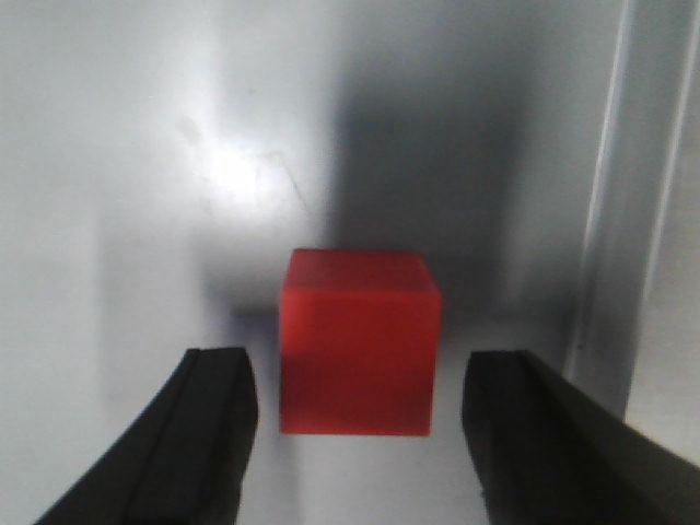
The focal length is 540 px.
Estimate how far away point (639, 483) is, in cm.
7.0
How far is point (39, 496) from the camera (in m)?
0.172
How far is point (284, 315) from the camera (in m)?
0.117
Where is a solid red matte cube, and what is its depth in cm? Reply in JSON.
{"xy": [358, 311], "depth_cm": 11.7}
